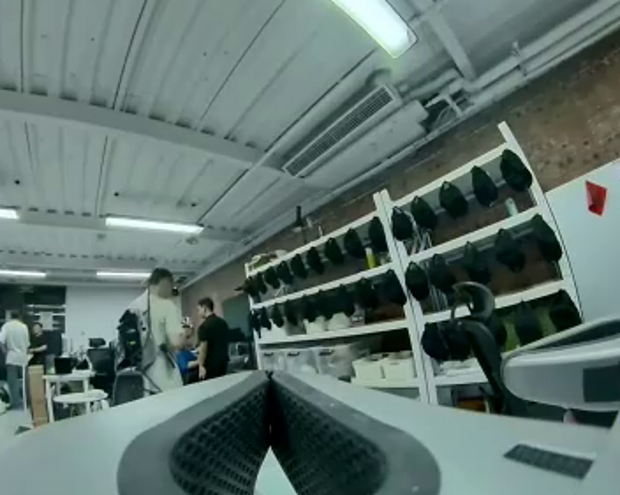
Quick one: depth of the spot at pixel (337, 88) in meters? Tell me briefly.
About 2.05 meters from the camera.
Report the point-to-point distance between the spot at pixel (187, 191) and the spot at pixel (388, 169). (in meters) Tell me briefly.
About 2.46 meters.
Is the spot at pixel (411, 117) farther from the camera than the spot at pixel (388, 169)?
nope
Give the depth of the spot at pixel (346, 103) relative to the camera. (in meters) Answer in a sentence.
I'd estimate 2.32 meters.
How far into the scene is the spot at pixel (59, 194), counting from the camera in meters? Tell me briefly.
Maybe 2.36 meters.
What depth would a depth sensor at the camera report for the spot at pixel (187, 191) in meters? Tell me briefly.
3.14 meters, roughly.
Report the depth value at the spot at pixel (303, 87). (in meters) Tell me briefly.
Estimated at 2.06 meters.
